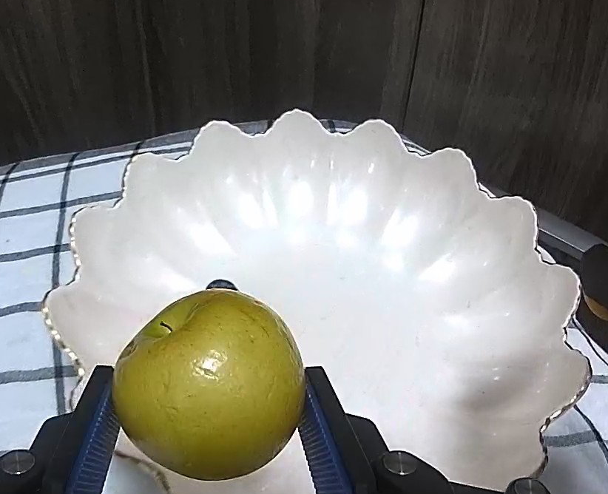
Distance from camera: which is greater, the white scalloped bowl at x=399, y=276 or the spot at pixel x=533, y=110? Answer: The spot at pixel x=533, y=110 is deeper.
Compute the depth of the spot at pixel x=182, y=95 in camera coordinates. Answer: Around 62.8 centimeters.
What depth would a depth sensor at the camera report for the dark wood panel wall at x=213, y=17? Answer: Close to 52.4 centimeters.
